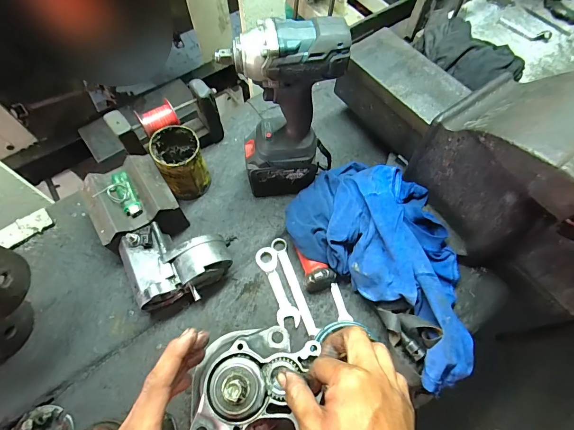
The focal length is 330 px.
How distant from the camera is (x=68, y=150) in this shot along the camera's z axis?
1.02 meters

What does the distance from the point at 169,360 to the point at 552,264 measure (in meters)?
0.48

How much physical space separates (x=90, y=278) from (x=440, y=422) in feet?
3.95

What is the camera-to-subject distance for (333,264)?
490 mm

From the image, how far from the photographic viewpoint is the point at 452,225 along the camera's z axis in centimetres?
52.5

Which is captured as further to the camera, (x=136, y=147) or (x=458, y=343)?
(x=136, y=147)

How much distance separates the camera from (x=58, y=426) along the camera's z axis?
444mm

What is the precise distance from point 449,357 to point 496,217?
7.86 inches

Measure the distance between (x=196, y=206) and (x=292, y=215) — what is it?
18.5cm

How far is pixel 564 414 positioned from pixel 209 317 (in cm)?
142.7

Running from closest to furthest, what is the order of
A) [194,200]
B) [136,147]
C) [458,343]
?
1. [458,343]
2. [136,147]
3. [194,200]

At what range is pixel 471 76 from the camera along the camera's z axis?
657 mm

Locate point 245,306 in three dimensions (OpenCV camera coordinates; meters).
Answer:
(-0.066, 0.144, 0.520)

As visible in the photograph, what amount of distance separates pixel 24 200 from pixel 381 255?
0.71 metres

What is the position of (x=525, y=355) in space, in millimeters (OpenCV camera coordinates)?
(881, 521, 1218)

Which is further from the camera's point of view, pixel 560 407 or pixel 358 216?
pixel 560 407

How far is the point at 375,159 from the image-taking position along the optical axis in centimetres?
63.6

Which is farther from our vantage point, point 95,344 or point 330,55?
point 95,344

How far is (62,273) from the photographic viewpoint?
1.755 ft

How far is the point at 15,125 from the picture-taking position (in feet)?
2.84

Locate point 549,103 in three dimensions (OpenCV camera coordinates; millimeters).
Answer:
(301, -128, 378)

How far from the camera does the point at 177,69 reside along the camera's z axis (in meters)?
1.26

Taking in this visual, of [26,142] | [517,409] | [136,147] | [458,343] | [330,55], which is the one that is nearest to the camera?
[330,55]
